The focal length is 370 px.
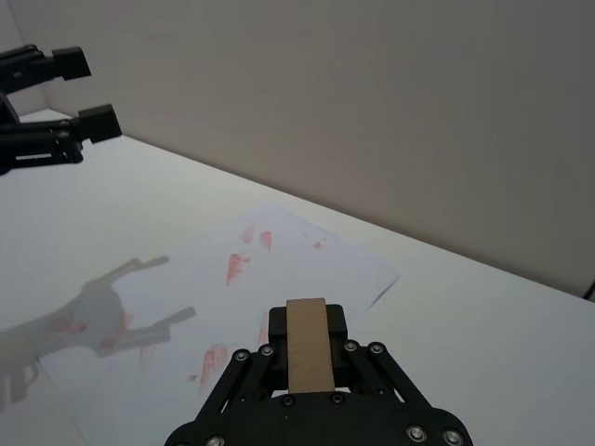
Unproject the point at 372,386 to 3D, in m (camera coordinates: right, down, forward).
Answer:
(0.026, 0.055, 0.124)

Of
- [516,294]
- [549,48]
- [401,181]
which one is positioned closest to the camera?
[549,48]

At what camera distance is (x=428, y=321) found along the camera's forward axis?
328mm

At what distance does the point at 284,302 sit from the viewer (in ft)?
1.146

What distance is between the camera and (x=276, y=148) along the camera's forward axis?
0.477 m

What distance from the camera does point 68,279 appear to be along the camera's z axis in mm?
377

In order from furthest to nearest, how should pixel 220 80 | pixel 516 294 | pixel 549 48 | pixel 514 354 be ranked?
pixel 220 80
pixel 516 294
pixel 514 354
pixel 549 48

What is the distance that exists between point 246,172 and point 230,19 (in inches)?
7.77

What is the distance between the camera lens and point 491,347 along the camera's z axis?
0.306 metres

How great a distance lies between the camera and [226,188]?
511mm

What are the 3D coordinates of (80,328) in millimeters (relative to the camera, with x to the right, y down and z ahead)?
(-195, 95, 328)

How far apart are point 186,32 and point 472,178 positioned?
0.388 metres

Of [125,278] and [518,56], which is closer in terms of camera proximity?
[518,56]

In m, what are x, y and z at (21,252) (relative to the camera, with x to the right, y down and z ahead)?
(-0.311, 0.033, 0.410)

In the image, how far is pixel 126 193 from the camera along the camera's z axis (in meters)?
0.500

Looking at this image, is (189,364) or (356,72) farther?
(356,72)

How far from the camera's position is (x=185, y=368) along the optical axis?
29.6 cm

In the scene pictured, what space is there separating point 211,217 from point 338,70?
0.227 meters

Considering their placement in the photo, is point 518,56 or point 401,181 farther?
point 401,181

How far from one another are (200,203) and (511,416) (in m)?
0.394

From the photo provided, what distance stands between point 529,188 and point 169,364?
0.348 m

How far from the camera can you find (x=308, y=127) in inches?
17.06

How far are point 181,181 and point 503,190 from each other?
1.324 feet
